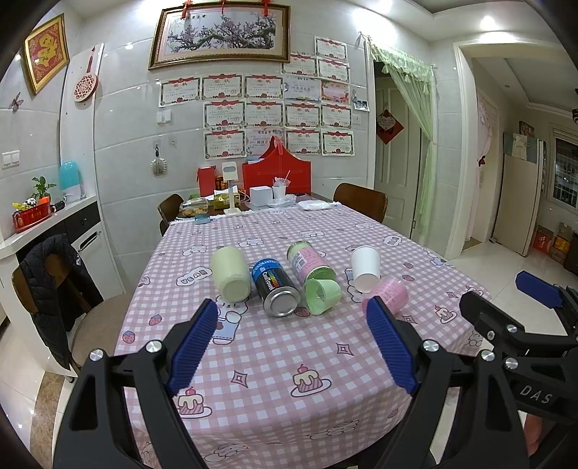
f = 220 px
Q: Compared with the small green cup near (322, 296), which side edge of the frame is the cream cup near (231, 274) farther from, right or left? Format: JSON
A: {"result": "right"}
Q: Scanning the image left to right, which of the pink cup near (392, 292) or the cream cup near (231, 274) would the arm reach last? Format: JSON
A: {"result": "the pink cup"}
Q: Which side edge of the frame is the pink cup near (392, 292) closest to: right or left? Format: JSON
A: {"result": "right"}
